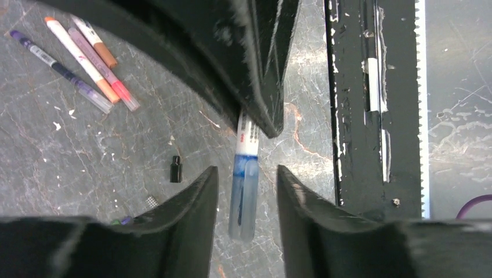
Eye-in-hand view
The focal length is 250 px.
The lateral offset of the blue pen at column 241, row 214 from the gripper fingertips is 2 mm left.
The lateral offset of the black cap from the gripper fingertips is 89 mm left.
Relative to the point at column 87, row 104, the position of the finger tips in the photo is lower.
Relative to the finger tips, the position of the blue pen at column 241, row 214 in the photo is lower.
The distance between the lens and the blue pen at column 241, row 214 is 118 mm.
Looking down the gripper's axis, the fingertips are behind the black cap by 86 mm.
